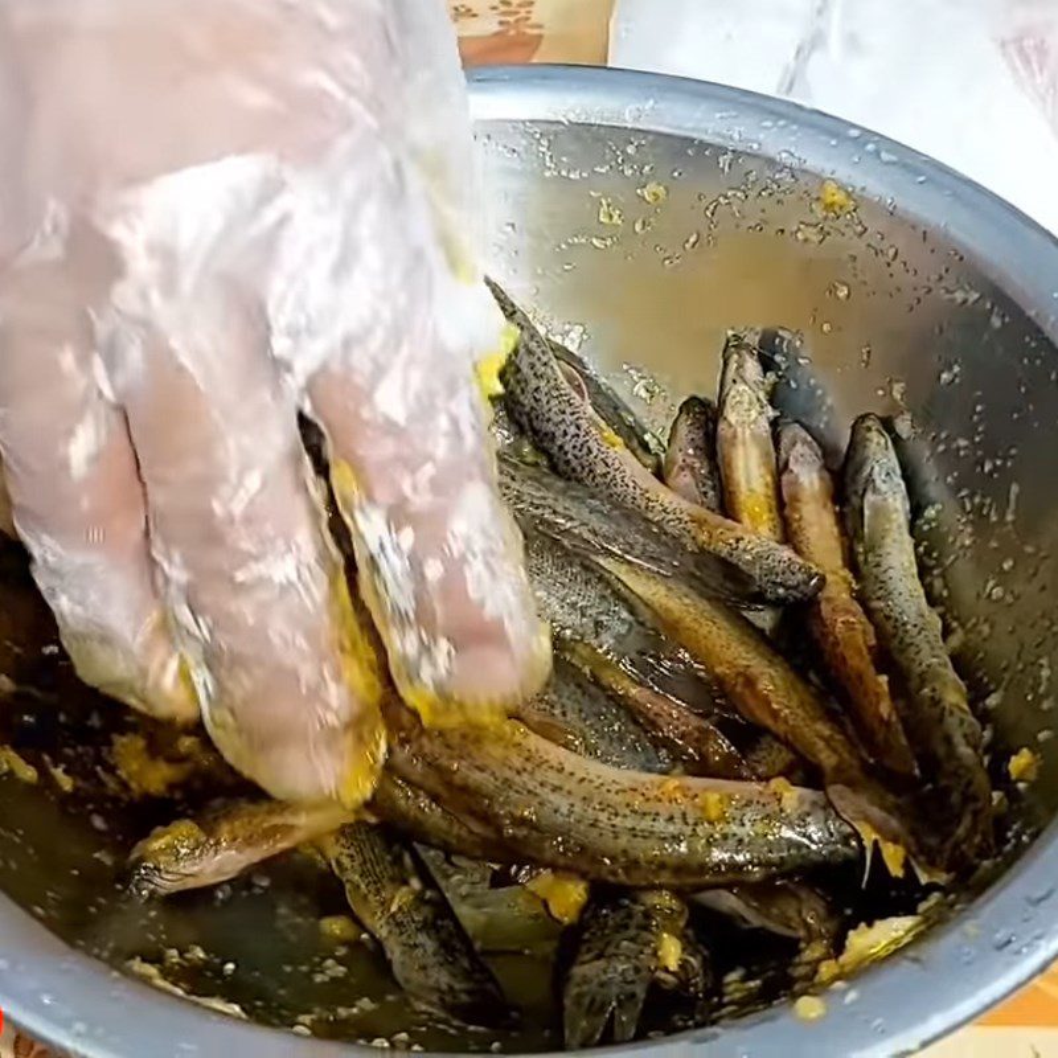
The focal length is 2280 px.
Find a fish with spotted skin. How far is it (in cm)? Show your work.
Position in the image: (618, 810)
Endpoints: (392, 762), (856, 857)
Apparent size = √((856 − 392)² + (857 − 762)²) = 474 px
True size ≈ 8.5 cm
Distance from the camera = focal length × true size / apparent size = 2280 × 8.5 / 474 = 40.9 cm
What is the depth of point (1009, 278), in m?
0.432
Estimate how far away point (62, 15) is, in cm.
29.3
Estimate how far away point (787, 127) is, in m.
0.467
